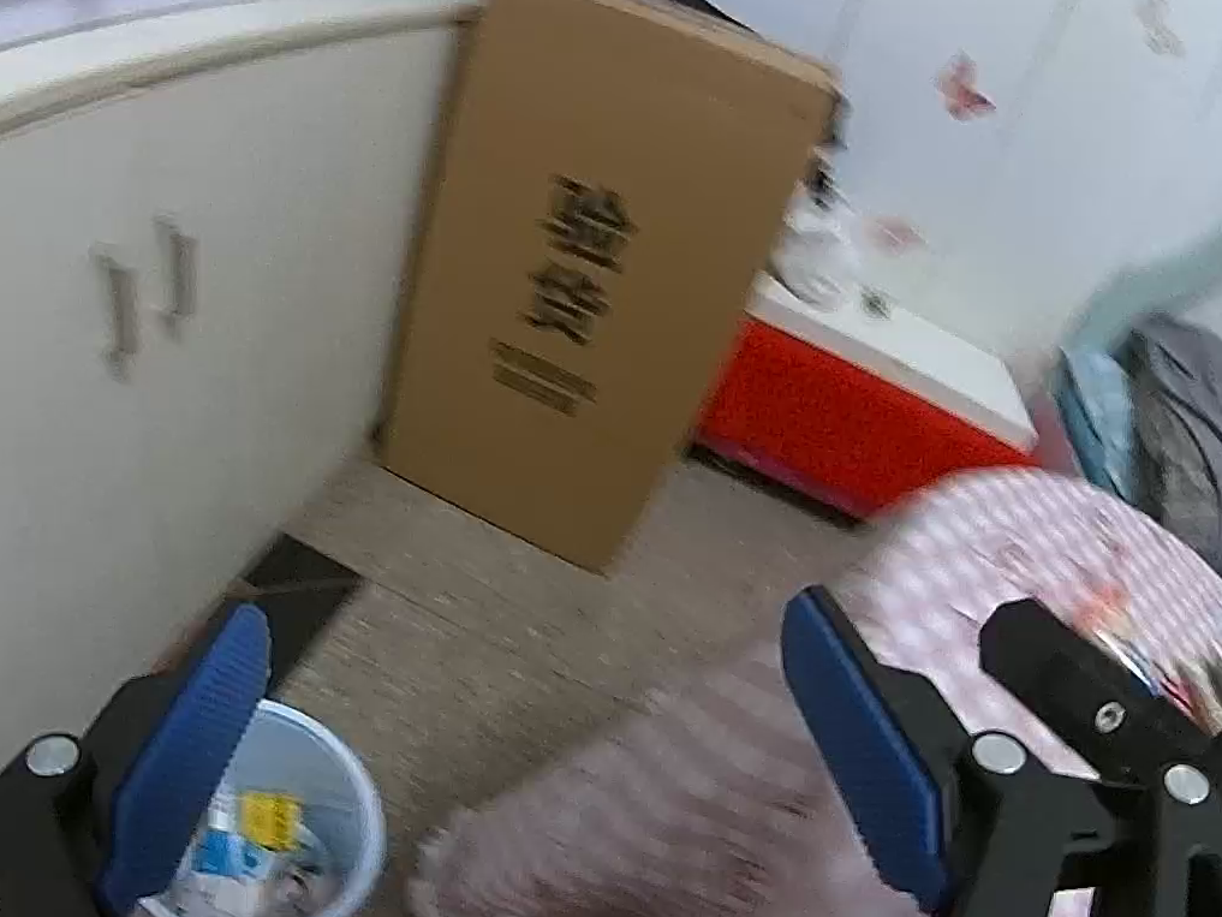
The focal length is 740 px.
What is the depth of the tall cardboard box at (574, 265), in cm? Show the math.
Physical size ≈ 45.4 cm
Endpoints: (420, 210), (742, 326)
Size in the image = sqrt((742 - 420)^2 + (326 - 210)^2) = 342 px
Depth = focal length * physical size / size in the image = 740 * 45.4 / 342 = 98.2 cm
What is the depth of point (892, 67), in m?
1.236
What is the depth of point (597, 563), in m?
1.195
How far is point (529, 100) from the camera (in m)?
0.844
